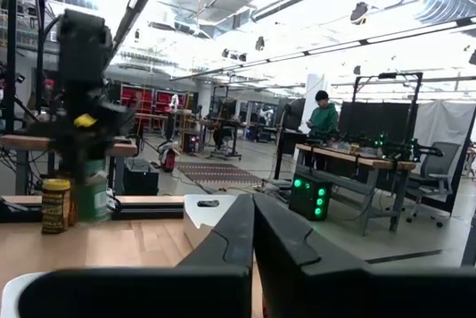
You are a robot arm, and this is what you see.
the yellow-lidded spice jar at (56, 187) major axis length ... 0.113 meters.
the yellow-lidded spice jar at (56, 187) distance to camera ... 0.573 meters.
